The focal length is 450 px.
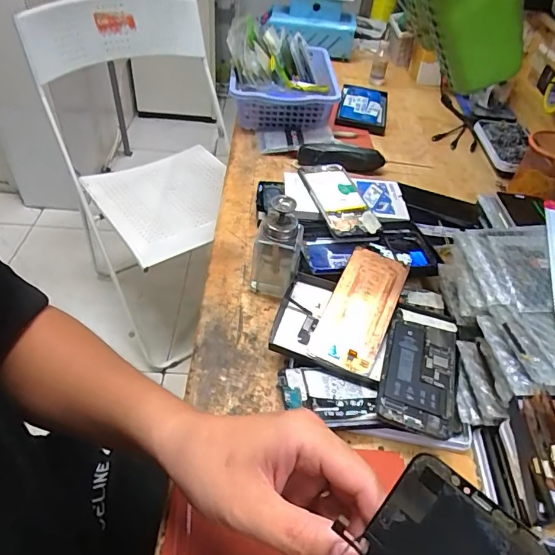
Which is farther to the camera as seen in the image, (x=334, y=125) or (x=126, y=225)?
(x=126, y=225)

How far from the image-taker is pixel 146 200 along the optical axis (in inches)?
43.99

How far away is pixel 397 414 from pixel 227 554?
0.186 meters

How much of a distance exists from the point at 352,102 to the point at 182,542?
852mm

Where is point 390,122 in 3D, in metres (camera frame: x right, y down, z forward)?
(0.231, -0.319, 0.917)

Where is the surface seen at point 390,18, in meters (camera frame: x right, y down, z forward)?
(0.299, -0.682, 1.178)

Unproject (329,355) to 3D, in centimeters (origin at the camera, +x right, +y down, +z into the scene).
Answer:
(5.4, 8.1, 46.3)

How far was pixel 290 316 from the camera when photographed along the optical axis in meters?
0.494

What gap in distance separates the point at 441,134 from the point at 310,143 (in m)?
0.294

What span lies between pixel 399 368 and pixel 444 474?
9.34 inches

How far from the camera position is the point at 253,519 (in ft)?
0.768

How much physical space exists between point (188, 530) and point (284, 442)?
169mm

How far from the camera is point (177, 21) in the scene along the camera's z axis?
40.94 inches

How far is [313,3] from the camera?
1.034m

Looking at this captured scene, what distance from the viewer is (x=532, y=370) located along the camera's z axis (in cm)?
37.6

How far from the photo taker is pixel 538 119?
2.838 ft

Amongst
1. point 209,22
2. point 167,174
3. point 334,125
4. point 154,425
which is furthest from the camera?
point 209,22

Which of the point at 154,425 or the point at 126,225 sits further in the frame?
the point at 126,225

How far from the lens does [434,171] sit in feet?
2.573

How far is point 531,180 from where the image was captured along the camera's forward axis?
28.98 inches

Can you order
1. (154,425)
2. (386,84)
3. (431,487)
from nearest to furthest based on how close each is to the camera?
(431,487) < (154,425) < (386,84)

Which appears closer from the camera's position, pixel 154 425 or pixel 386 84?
pixel 154 425

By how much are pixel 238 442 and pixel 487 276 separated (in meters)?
0.311
